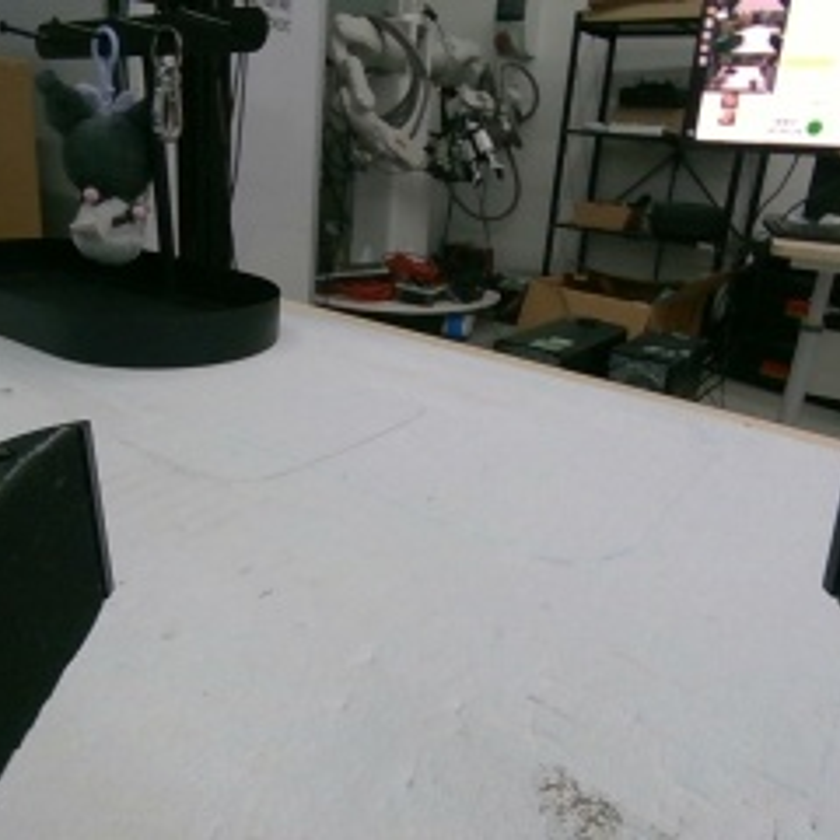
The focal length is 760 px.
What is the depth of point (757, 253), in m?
2.646
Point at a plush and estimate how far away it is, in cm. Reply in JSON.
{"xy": [99, 117], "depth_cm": 52.5}
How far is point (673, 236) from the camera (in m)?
2.901
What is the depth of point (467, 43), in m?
2.957
